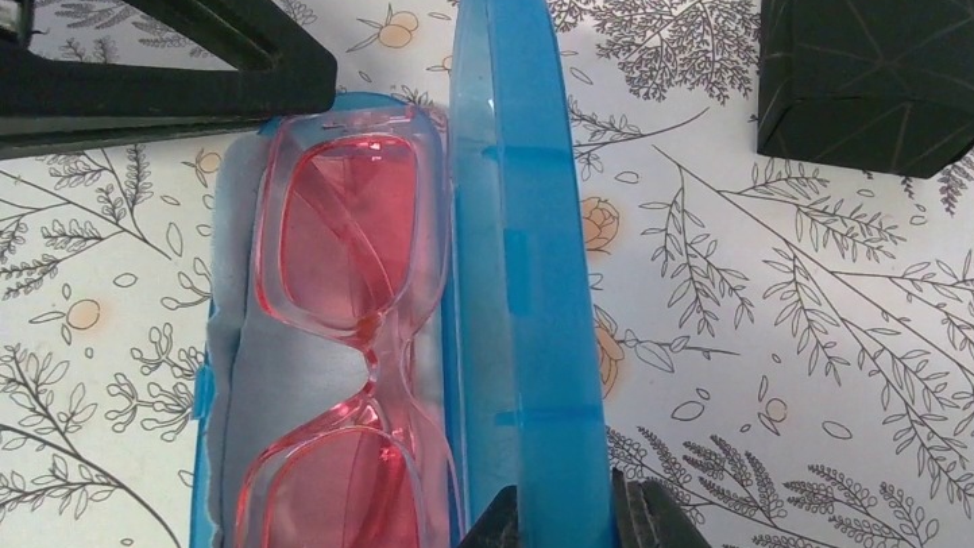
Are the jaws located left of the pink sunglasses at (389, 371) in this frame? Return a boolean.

False

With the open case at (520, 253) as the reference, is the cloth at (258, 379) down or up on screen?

Down.

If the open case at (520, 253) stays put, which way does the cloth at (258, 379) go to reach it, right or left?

Right.

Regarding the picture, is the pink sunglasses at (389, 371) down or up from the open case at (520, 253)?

Down.

